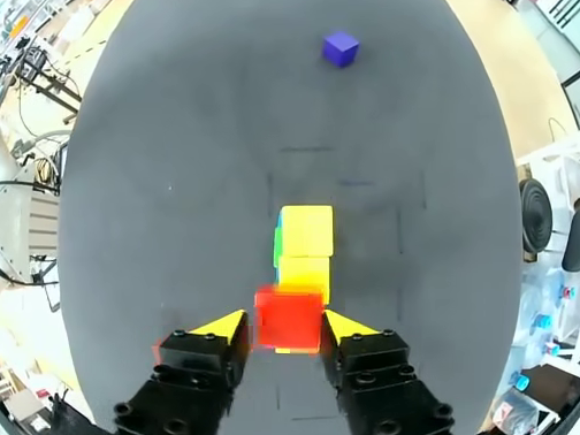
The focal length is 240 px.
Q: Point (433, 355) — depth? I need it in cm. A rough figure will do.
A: 21cm.
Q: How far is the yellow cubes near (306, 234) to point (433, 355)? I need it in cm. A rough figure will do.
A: They're about 22cm apart.
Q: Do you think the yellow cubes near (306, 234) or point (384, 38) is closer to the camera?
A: It looks like the yellow cubes near (306, 234) is nearer.
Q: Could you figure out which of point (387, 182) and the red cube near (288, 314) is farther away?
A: Point (387, 182).
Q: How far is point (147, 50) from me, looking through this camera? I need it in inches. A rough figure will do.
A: I'd say 11in.
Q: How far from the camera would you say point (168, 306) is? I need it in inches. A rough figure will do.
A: Point (168, 306) sits about 9in away.
